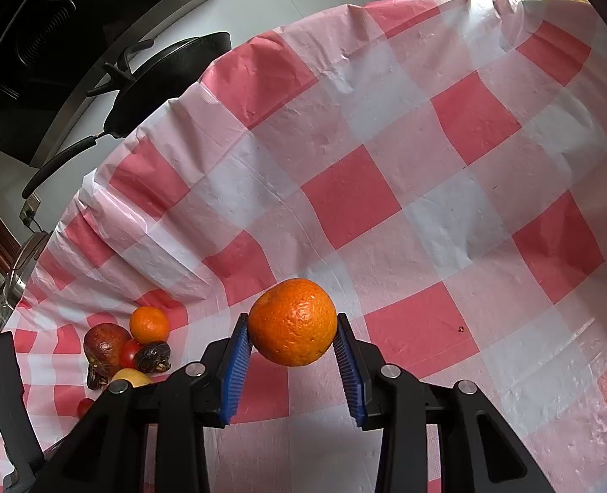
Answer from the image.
Comparing the surface at (117, 406) with the surface at (210, 202), the nearer to the camera is the surface at (117, 406).
From the camera's viewpoint, the closer of the surface at (389, 371) and the surface at (394, 154) is the surface at (389, 371).
Measured from the camera, the closer of the surface at (450, 344) and the surface at (213, 236) is the surface at (450, 344).
The distance from the camera to the surface at (432, 170) is 0.155 metres.
The surface at (394, 154) and the surface at (389, 371) sit about 0.138 metres from each other.
